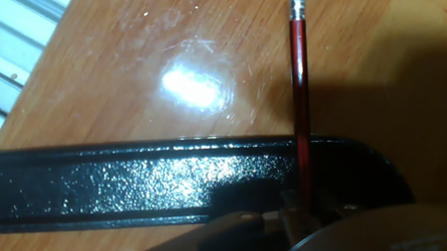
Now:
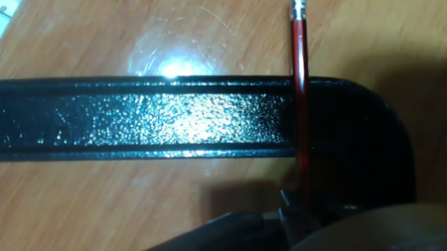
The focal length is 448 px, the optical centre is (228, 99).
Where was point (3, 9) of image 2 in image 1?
[14, 77]
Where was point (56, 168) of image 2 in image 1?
[66, 237]
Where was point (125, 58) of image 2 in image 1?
[135, 126]
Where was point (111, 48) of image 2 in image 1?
[121, 117]
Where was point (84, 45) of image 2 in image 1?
[94, 115]
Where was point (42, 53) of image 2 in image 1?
[52, 123]
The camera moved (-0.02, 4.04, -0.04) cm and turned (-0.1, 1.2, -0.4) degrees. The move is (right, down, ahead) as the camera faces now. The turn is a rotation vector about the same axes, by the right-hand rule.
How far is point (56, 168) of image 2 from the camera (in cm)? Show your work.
Same point in image 1: (66, 237)
Lens distortion: small
Corrected for the turn = (66, 237) rotated by (0.1, -1.2, 0.4) degrees = (54, 236)
Disparity in y = 236 − 168 = 68 px
Pixels from centre = 236 − 99 = 137 px
Depth = (focal length × move down − pixels from centre × move ahead) / disparity = (448 × 4.04 − 137 × (-0.04)) / 68 = (1809.92 − (-5.48)) / 68 = 1815.4 / 68 = 26.7 cm
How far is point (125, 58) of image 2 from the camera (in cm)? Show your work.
Same point in image 1: (135, 126)
Lens distortion: small
Corrected for the turn = (135, 126) rotated by (0.1, -1.2, 0.4) degrees = (125, 125)
Disparity in y = 125 − 58 = 67 px
Pixels from centre = 125 − 99 = 26 px
Depth = (focal length × move down − pixels from centre × move ahead) / disparity = (448 × 4.04 − 26 × (-0.04)) / 67 = (1809.92 − (-1.04)) / 67 = 1810.96 / 67 = 27.0 cm
